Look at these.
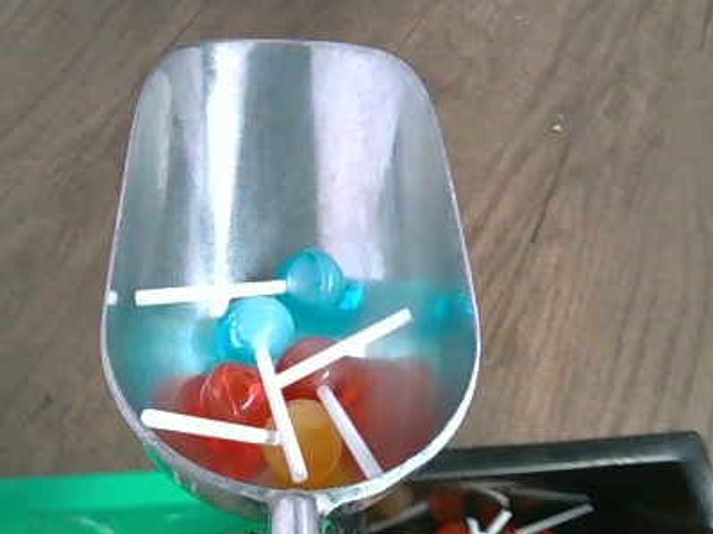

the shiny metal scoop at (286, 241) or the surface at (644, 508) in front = the shiny metal scoop at (286, 241)
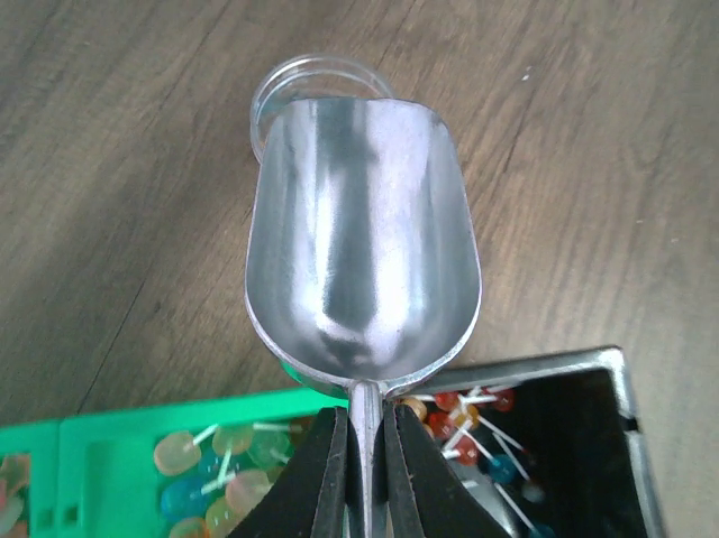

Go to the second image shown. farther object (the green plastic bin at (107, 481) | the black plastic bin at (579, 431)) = the black plastic bin
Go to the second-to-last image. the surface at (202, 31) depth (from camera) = 41.9cm
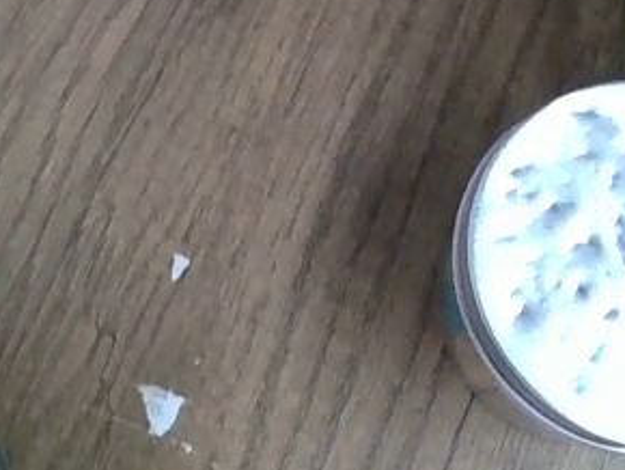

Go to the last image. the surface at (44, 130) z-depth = 26.0cm
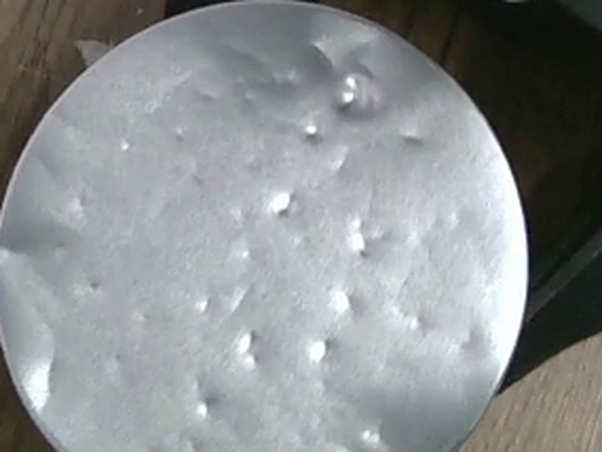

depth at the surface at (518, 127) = 19.6cm
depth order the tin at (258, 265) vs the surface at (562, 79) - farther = the surface at (562, 79)
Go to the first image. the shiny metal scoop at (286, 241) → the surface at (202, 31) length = 31.7cm
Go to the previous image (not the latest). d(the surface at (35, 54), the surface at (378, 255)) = 12.4cm
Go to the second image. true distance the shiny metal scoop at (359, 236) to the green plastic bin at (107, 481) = 16.4cm
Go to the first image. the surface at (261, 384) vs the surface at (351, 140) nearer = the surface at (261, 384)
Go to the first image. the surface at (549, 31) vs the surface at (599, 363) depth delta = 11.9cm
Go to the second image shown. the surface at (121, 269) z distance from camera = 26.6cm
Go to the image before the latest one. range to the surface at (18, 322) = 24.8cm
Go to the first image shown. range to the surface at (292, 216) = 14.3cm
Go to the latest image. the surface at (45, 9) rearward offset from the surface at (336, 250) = 7.7cm
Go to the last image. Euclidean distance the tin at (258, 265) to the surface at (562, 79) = 10.5cm
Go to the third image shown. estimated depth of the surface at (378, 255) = 25.1cm
